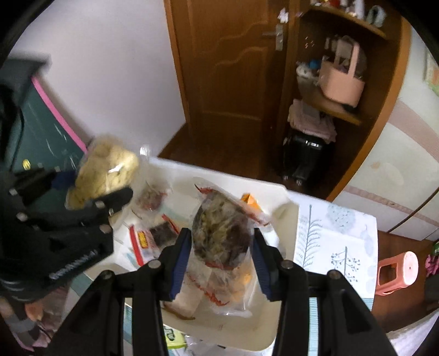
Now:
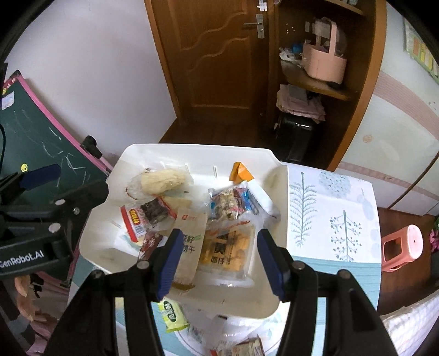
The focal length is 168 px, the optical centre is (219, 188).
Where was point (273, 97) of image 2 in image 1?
[285, 111]
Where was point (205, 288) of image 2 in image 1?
[205, 317]
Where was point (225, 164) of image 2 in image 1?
[234, 192]
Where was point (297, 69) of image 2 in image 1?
[313, 87]
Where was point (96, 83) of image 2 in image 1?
[107, 81]
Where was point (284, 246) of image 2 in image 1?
hidden
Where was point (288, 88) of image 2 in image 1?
[301, 104]
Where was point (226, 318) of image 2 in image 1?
[225, 347]
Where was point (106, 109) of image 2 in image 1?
[115, 109]
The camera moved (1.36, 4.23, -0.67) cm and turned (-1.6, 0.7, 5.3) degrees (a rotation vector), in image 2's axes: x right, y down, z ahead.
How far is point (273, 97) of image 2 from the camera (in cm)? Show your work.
In image 1: (285, 111)
Lens distortion: too large to triangulate
Estimated depth ≈ 107.2 cm
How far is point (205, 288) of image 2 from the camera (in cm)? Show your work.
In image 1: (205, 317)
Lens distortion: too large to triangulate
Estimated depth ≈ 20.6 cm
